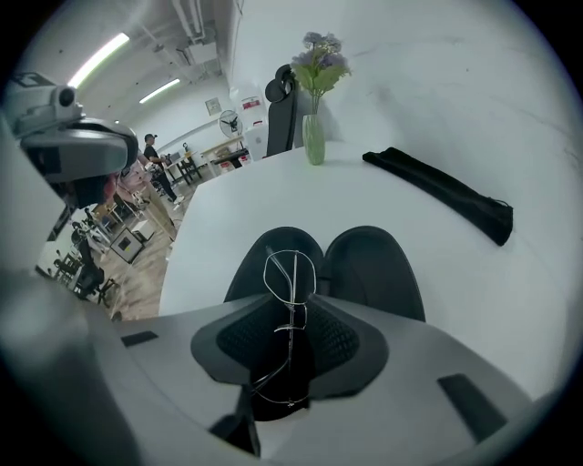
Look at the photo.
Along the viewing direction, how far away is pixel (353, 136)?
About 0.427 metres.
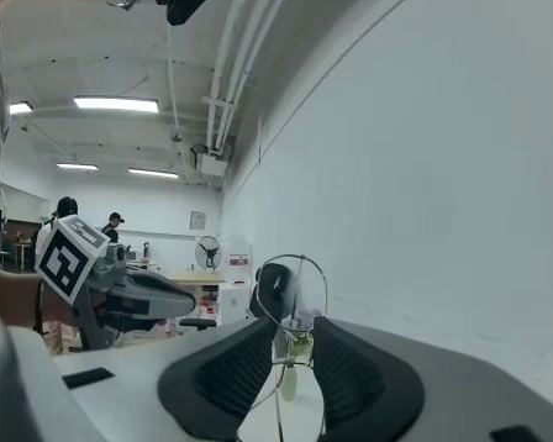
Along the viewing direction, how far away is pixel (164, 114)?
About 2.733 metres.
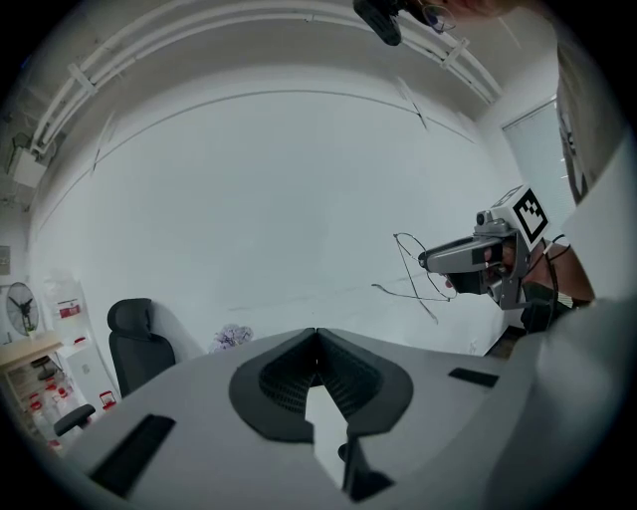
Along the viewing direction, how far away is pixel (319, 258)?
About 0.567 metres.
